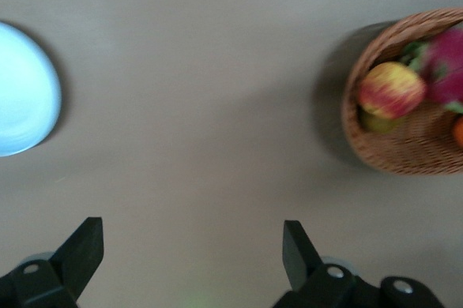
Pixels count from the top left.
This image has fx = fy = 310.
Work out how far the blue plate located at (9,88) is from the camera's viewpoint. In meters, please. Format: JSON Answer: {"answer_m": 0.456}
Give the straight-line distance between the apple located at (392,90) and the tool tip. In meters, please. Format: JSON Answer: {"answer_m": 0.332}
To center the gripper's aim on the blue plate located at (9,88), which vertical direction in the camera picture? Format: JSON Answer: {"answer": "up"}
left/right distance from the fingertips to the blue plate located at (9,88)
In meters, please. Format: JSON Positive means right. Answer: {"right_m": -0.296}
